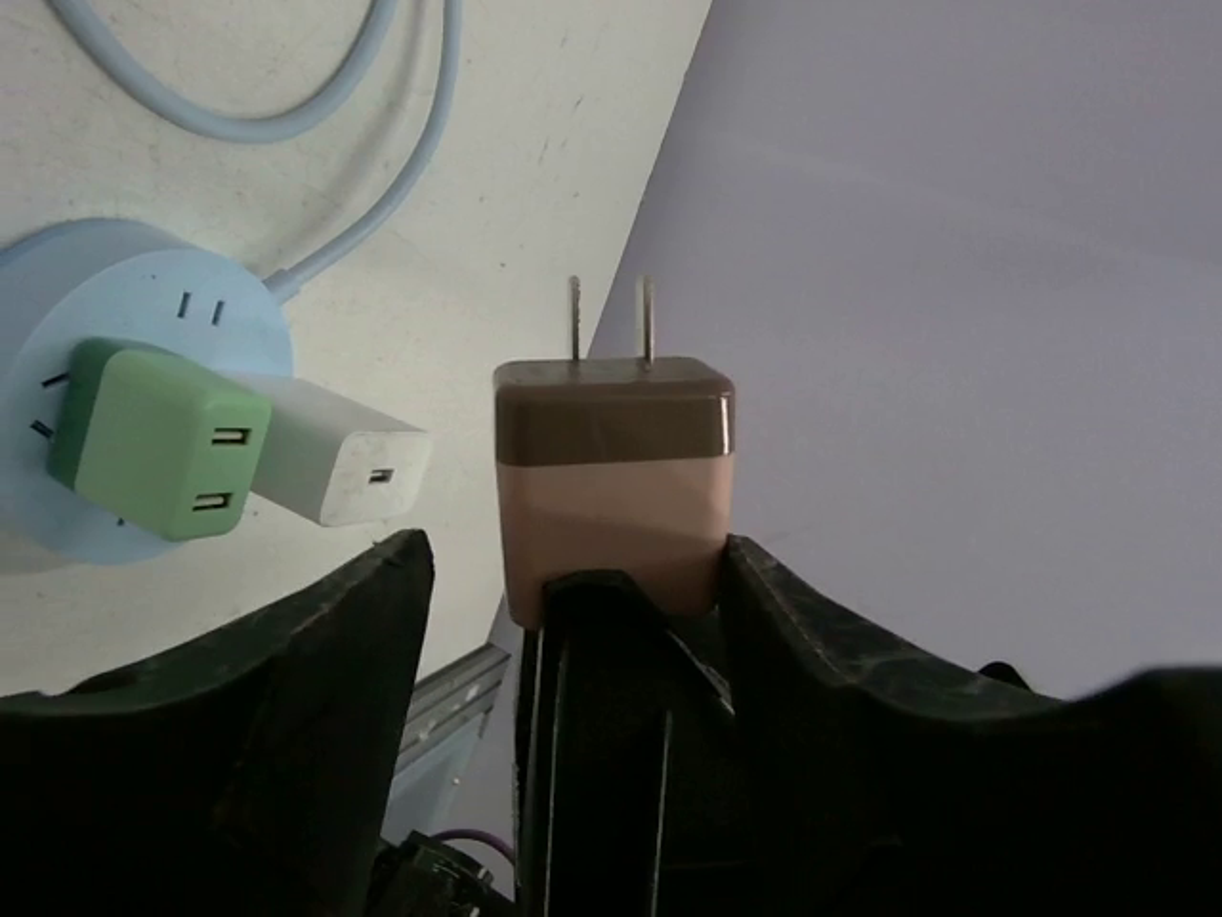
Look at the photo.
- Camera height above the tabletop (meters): 0.21
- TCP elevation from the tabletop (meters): 0.17
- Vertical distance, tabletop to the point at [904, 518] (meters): 0.29
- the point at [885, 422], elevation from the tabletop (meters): 0.24
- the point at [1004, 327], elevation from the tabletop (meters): 0.30
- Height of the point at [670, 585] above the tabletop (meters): 0.19
